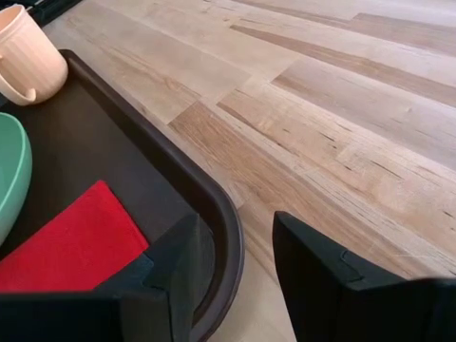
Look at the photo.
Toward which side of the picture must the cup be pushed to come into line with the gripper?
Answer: Right.
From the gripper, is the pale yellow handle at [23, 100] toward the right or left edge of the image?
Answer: Left.
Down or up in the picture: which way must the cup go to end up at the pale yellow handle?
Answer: Down.
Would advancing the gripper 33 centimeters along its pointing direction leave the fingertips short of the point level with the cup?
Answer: No.
